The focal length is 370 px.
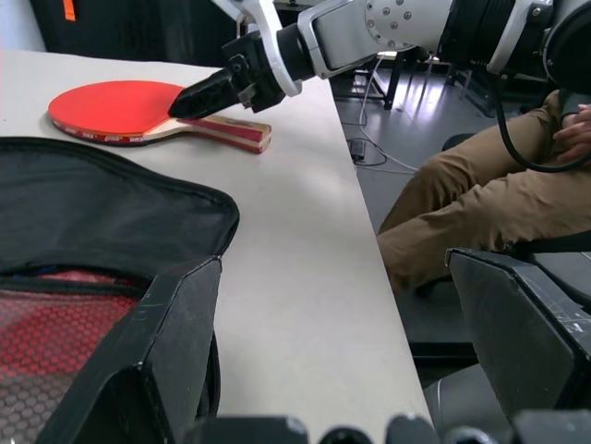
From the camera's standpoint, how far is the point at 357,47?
293 millimetres

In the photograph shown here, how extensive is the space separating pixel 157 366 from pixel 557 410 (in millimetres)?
70

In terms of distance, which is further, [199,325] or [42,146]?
[42,146]

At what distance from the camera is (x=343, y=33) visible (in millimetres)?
289

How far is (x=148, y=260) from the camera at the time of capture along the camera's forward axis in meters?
0.203

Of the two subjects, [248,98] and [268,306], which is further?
[248,98]

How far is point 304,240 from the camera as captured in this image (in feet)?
0.858

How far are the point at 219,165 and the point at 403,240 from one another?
607 mm

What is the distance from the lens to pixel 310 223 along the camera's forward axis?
27.7 centimetres

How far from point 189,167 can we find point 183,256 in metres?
0.125

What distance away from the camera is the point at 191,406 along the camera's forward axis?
7.3 cm

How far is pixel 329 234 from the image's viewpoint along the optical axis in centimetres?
27.0

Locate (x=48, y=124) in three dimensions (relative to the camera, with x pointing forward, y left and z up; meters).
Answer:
(0.387, 0.274, 0.112)

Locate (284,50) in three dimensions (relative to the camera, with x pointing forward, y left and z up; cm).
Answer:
(30.3, 1.0, 15.0)

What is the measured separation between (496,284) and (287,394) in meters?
0.122

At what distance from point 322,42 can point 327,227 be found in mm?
156

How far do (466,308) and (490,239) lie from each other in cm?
76.4

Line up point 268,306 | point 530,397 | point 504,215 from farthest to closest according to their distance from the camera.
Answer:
1. point 504,215
2. point 268,306
3. point 530,397

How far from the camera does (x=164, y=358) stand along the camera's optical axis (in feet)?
0.210

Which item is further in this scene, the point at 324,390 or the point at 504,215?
the point at 504,215

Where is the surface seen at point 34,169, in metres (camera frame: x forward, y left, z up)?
(0.270, 0.202, 0.043)

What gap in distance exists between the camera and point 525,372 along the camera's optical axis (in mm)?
70

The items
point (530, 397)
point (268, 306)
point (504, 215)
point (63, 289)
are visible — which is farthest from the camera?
point (504, 215)
